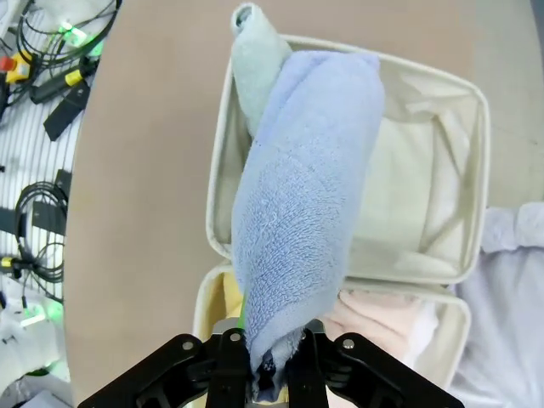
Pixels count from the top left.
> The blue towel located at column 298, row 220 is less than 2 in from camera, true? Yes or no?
no
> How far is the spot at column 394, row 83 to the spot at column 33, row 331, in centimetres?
84.3 cm
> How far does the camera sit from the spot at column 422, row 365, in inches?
12.6 in
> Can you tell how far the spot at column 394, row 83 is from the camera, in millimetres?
307 mm
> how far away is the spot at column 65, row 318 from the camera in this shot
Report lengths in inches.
17.3 in
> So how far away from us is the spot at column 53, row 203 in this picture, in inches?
22.4 in
